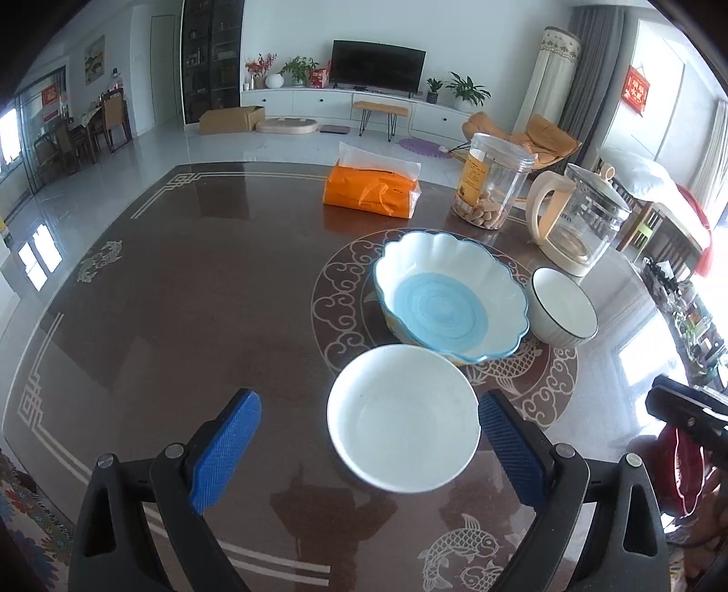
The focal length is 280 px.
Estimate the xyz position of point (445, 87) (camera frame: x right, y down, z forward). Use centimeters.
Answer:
(74.5, -216.8, 196.9)

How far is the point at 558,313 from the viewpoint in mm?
320

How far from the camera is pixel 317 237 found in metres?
0.381

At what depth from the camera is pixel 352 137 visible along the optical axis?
2.138m

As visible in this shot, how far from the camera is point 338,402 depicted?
18.9 cm

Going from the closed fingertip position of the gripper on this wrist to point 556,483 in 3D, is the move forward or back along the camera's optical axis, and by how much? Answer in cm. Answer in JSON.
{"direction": "back", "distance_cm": 7.6}

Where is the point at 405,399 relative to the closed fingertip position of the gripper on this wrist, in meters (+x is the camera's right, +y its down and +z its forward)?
(0.031, 0.038, 0.097)

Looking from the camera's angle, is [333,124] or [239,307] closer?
[239,307]

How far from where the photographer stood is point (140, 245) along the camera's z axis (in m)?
0.332

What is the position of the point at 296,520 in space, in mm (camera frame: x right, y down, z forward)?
(-57, 165, 174)

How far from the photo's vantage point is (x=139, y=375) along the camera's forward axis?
21.8 centimetres

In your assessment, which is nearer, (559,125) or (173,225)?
(173,225)

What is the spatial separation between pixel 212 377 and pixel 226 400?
0.096 feet

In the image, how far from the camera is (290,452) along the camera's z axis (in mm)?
209

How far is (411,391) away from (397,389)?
1.2 cm

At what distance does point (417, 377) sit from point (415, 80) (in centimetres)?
289.5

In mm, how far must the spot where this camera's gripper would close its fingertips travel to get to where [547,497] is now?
94

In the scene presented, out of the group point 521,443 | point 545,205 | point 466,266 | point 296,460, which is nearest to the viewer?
point 521,443

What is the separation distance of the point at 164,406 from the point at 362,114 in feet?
9.189

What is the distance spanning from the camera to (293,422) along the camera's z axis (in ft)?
0.742

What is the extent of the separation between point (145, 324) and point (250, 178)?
35.8cm

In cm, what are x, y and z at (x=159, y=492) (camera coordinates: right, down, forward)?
(-5.4, 4.6, 4.6)

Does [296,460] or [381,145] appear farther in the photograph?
[381,145]

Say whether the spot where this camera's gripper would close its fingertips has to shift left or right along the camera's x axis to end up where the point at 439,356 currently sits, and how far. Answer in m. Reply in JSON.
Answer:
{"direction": "right", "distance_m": 0.058}

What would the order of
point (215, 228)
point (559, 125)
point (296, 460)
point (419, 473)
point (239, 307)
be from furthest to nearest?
point (559, 125) > point (215, 228) > point (239, 307) > point (296, 460) > point (419, 473)

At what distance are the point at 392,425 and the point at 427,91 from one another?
2950 mm

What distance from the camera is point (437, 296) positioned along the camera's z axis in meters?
0.328
